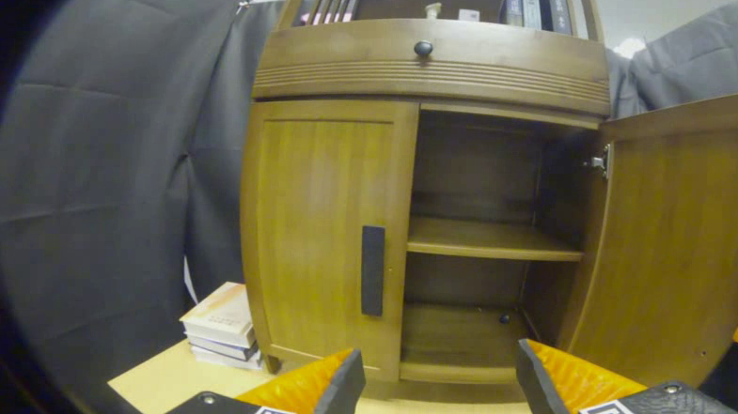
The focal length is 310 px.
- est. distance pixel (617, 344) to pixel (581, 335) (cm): 10.4
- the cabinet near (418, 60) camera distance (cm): 39.2
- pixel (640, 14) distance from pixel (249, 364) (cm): 206.7
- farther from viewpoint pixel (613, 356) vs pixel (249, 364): pixel (249, 364)
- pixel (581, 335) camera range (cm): 32.9
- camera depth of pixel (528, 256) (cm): 39.3
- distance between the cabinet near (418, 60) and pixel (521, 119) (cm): 18.5
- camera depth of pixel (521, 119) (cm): 38.5
